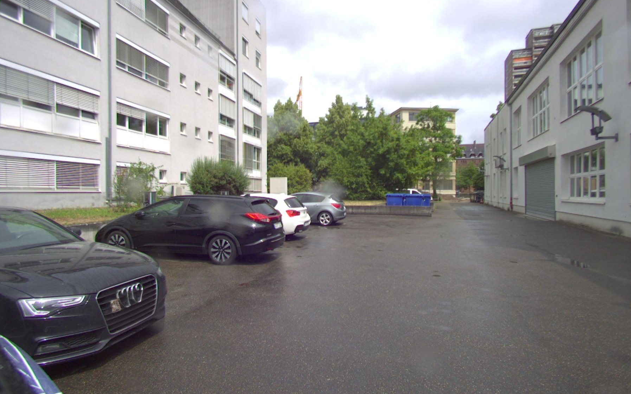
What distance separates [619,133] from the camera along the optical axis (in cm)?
1161

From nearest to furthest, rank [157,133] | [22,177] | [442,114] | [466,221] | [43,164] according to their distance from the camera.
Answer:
[22,177]
[43,164]
[466,221]
[157,133]
[442,114]

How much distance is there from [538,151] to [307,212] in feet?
55.6

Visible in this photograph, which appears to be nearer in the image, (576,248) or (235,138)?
(576,248)

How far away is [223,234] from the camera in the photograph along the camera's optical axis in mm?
7296

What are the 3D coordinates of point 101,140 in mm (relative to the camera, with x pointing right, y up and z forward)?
(-9866, 2518, 15787)

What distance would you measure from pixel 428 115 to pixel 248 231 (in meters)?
53.9

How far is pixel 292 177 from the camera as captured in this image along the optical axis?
30.3 metres

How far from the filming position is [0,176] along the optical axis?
11714 mm

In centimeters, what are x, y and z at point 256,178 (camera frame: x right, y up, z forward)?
(-569, 176, 3348)

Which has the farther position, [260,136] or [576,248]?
[260,136]

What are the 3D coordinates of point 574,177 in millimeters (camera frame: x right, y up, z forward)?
(11986, 905, 16606)

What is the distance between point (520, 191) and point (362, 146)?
12566 millimetres

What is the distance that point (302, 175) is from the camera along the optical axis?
30.8 meters

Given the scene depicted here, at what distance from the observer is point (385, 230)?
46.3 feet

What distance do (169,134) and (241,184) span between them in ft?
19.6

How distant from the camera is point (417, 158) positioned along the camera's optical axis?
98.9 ft

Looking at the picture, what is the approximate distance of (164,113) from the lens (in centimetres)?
2012

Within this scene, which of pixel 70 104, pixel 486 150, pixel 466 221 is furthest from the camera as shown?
pixel 486 150

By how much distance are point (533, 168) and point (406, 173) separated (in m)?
9.59

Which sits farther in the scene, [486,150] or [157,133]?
[486,150]

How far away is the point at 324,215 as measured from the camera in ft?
50.6

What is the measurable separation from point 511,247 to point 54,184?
16.3 meters
